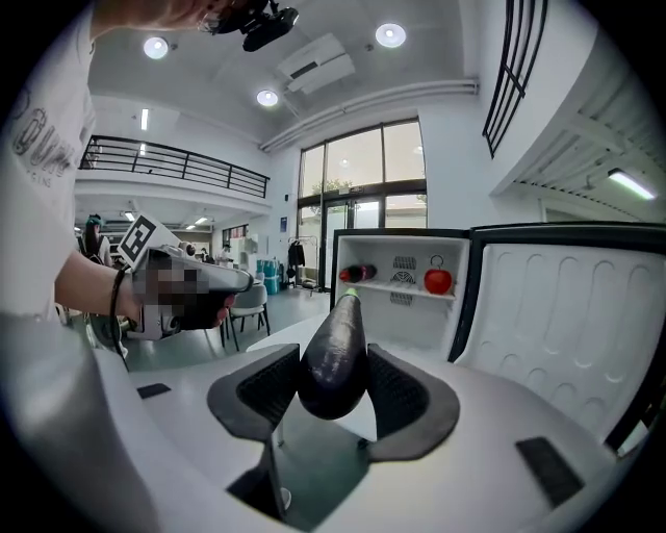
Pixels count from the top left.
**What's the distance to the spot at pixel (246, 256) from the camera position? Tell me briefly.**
Somewhere near 4.61 metres.

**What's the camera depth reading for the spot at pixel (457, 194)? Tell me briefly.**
Maybe 2.28 metres.

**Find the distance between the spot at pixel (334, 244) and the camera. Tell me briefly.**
0.52 metres.

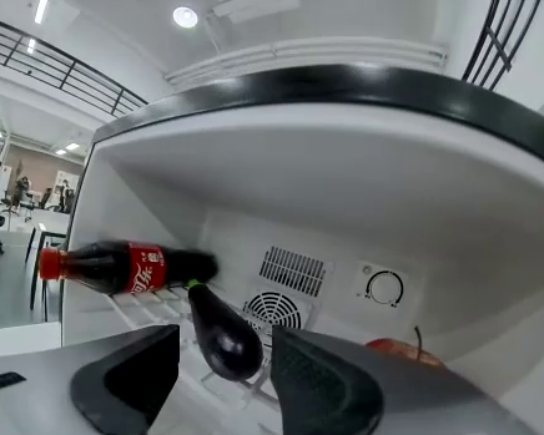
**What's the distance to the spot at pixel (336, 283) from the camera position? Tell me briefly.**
Somewhere near 0.23 metres.

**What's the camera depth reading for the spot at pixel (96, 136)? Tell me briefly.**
Maybe 0.14 metres.

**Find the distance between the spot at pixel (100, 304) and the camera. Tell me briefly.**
0.16 metres.

